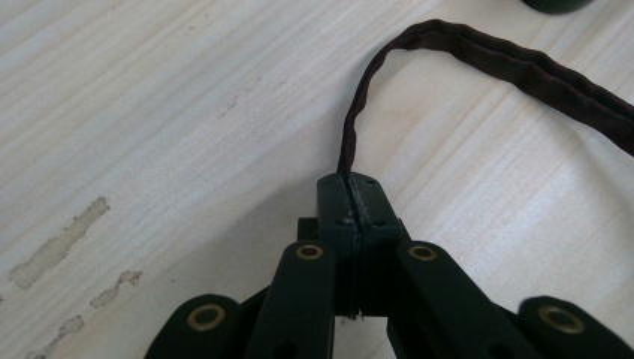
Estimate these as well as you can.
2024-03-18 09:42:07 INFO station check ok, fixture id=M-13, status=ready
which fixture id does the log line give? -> M-13
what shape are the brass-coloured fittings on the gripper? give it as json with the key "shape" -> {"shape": "round"}
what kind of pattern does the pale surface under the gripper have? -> streaky wood grain
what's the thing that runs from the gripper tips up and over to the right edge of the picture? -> it's a long, dark, wrinkled strip that looks like a strap.
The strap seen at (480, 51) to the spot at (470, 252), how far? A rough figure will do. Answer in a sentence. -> The 3D distance between the strap seen at (480, 51) and the spot at (470, 252) comes to 72 mm.
